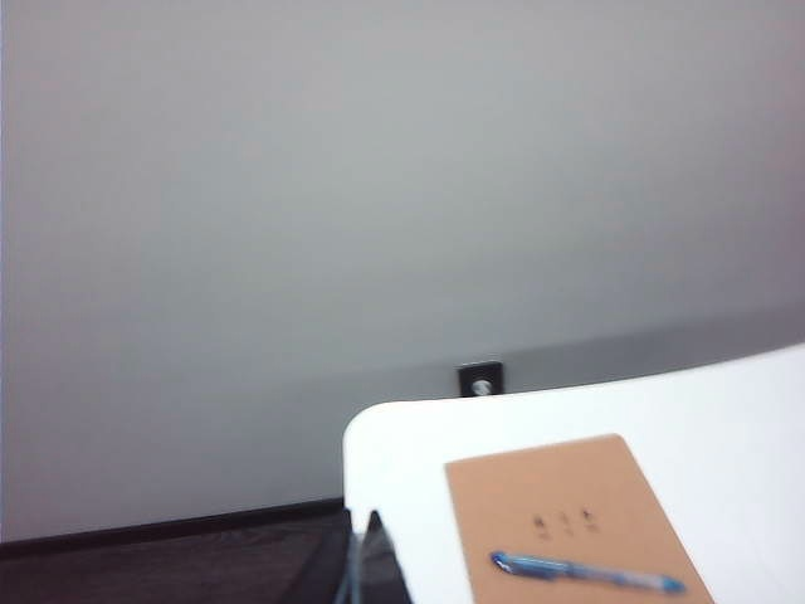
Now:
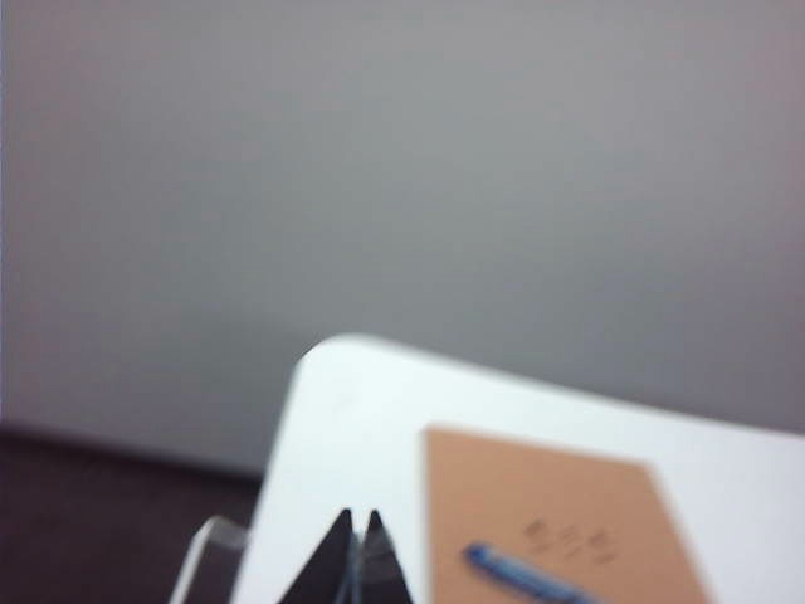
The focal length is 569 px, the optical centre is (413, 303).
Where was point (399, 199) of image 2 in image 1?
[386, 249]
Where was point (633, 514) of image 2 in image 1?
[612, 485]
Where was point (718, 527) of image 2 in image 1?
[681, 475]
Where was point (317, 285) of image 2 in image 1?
[346, 333]
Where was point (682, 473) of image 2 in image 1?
[650, 436]
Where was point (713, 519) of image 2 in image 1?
[677, 469]
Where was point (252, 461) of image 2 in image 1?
hidden
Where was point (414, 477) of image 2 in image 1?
[446, 509]
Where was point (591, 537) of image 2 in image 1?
[581, 515]
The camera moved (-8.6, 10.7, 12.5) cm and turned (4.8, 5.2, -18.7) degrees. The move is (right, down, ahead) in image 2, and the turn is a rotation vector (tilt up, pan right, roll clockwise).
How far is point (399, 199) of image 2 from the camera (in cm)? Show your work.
In image 1: (386, 249)
Lens distortion: small
Corrected for the turn = (386, 249) rotated by (-4.8, -5.2, 18.7) degrees = (346, 282)
Disparity in y = 282 - 199 = 83 px
Pixels from centre = 282 - 303 = -21 px
Depth = (focal length * move down - pixels from centre * move ahead) / disparity = (569 * 10.7 - (-21) * 12.5) / 83 = (6088.3 - (-262.5)) / 83 = 6350.8 / 83 = 76.5 cm
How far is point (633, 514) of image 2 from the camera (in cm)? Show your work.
In image 1: (612, 485)
Lens distortion: small
Corrected for the turn = (612, 485) rotated by (-4.8, -5.2, 18.7) degrees = (486, 581)
Disparity in x = 486 - 633 = -147 px
Pixels from centre = 486 - 413 = 73 px
Depth = (focal length * move right - pixels from centre * move ahead) / disparity = (569 * (-8.6) - 73 * 12.5) / (-147) = (-4893.4 - 912.5) / (-147) = -5805.9 / (-147) = 39.5 cm
